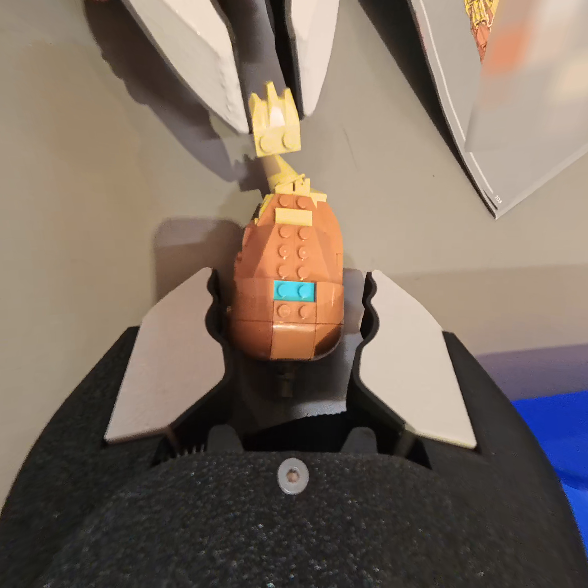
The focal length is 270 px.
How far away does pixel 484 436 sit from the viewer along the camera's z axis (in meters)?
0.062

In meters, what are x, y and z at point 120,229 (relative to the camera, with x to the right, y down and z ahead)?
(-0.090, -0.034, 0.139)

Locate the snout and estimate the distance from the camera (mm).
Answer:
[277,170], 122 mm

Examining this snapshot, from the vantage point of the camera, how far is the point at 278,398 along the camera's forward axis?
0.488 feet

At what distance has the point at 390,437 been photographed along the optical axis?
6.8 centimetres

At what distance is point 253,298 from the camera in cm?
10.2

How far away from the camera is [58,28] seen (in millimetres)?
135

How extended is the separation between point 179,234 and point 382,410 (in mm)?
127

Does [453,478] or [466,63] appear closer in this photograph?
[453,478]

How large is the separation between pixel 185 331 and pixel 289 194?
2.73 inches

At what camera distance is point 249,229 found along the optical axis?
0.115m

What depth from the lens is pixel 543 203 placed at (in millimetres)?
178

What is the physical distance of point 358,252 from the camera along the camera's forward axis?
0.158 meters

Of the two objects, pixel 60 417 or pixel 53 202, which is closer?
pixel 60 417

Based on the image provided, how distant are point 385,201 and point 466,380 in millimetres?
118

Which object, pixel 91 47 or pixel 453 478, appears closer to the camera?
pixel 453 478

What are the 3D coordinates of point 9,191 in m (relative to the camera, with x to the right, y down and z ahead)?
(-0.140, -0.051, 0.131)

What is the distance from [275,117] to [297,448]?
15.5cm

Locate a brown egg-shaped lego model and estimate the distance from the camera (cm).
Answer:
(288, 279), 10.4 cm
